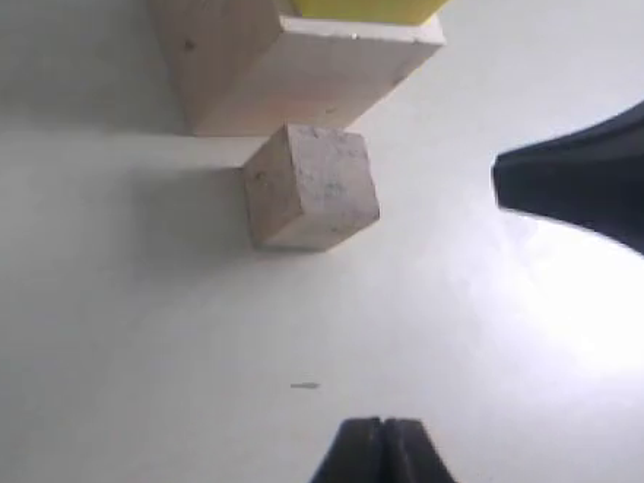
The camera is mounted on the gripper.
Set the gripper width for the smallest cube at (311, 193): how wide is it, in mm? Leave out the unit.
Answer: 53
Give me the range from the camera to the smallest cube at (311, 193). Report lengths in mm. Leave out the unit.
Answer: 277
